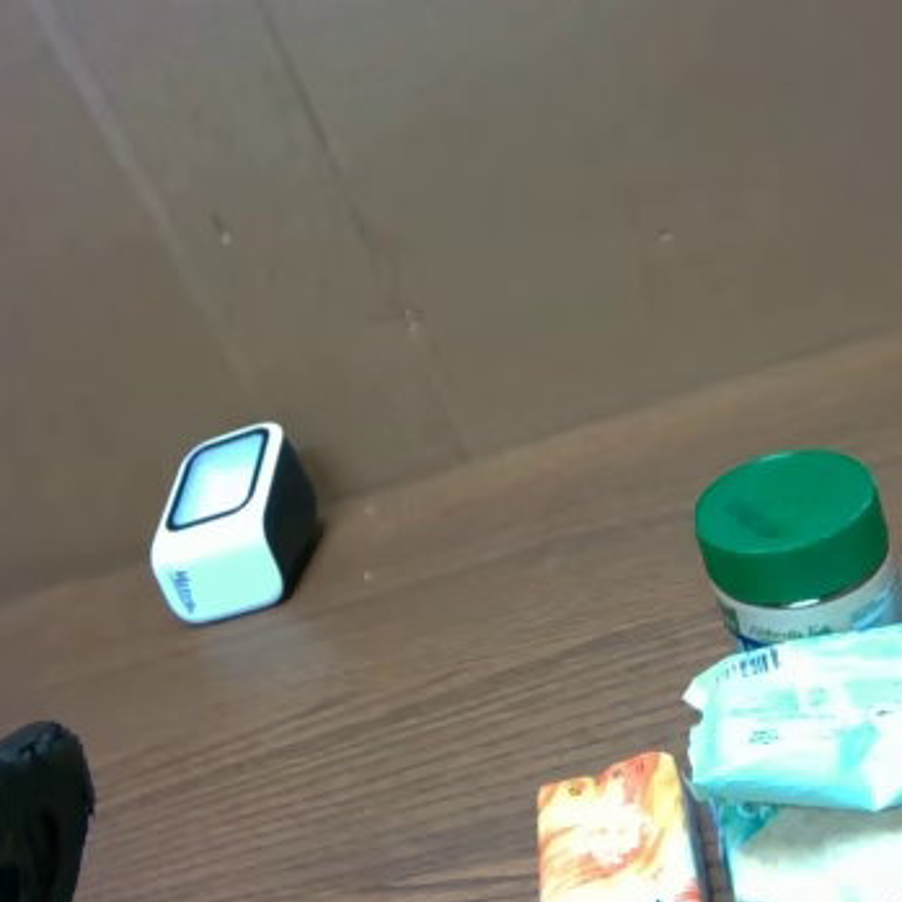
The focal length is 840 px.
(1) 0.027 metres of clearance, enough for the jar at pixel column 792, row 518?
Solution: No.
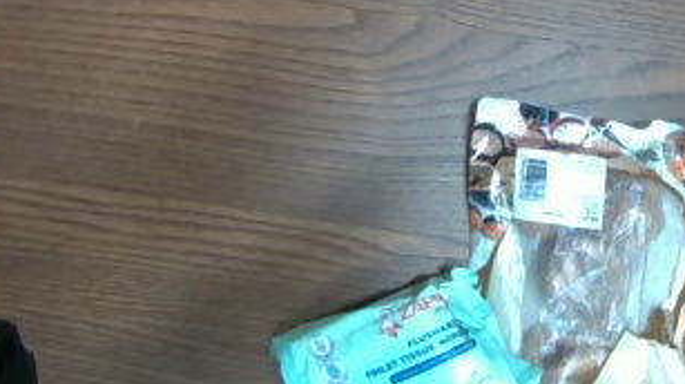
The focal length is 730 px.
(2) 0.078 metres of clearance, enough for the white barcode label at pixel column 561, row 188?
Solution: Yes.
